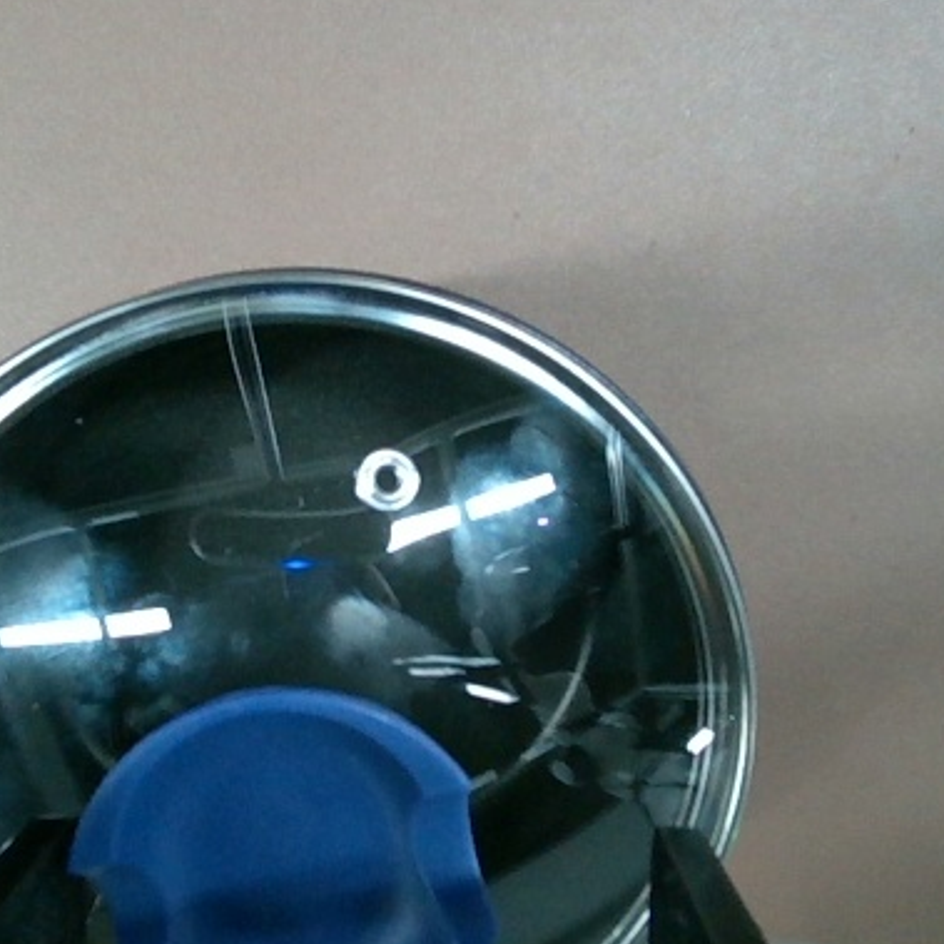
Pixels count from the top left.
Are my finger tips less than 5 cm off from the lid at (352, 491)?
No
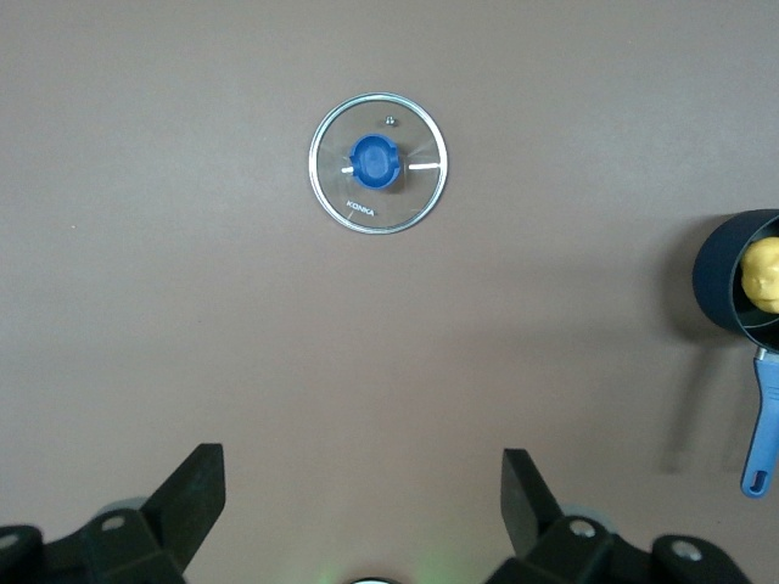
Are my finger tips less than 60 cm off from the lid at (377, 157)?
Yes
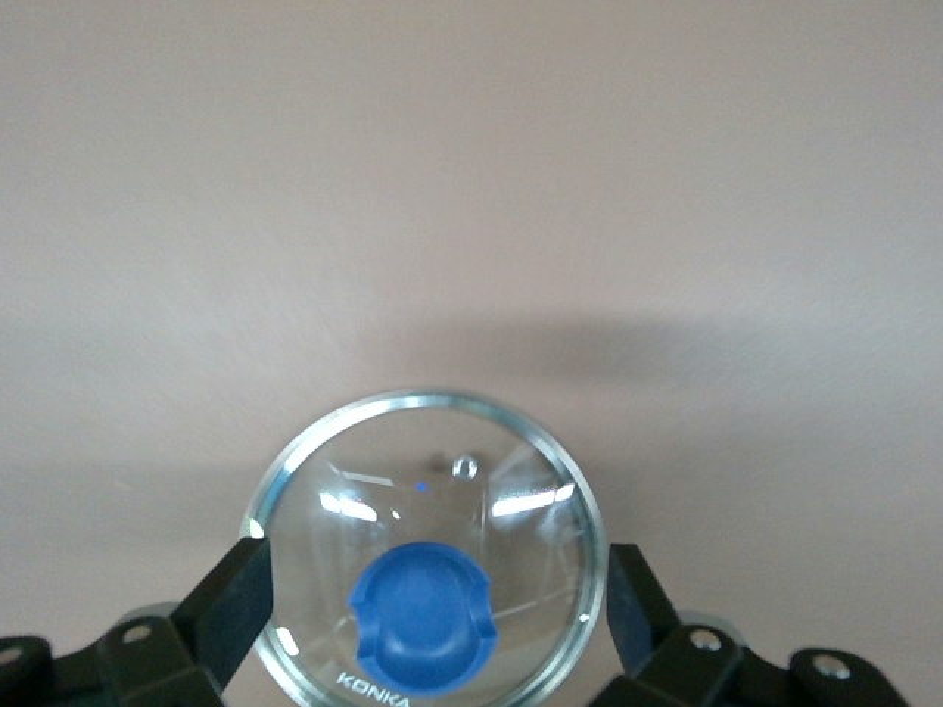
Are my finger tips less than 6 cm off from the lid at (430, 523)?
No
